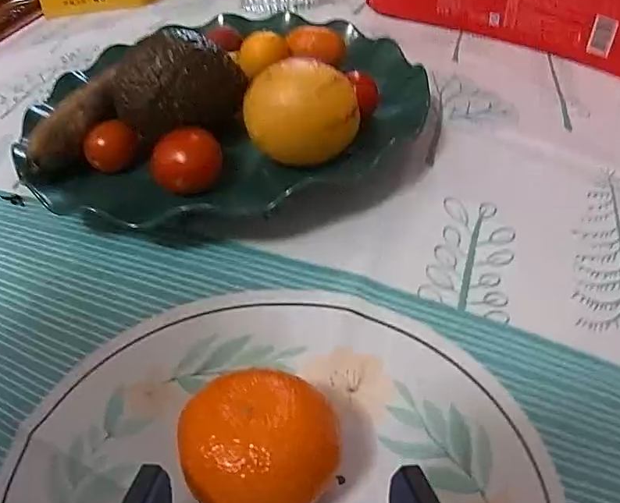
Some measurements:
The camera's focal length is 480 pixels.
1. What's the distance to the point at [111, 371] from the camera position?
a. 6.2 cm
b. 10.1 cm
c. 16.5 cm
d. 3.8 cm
c
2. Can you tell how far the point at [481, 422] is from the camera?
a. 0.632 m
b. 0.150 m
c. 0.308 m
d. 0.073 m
b
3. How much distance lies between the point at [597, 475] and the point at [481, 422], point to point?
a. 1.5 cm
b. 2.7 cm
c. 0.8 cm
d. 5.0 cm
d
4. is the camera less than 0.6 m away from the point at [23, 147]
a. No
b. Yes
b
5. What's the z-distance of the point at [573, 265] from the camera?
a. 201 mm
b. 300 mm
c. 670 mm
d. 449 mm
a
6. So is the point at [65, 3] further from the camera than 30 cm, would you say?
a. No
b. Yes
b
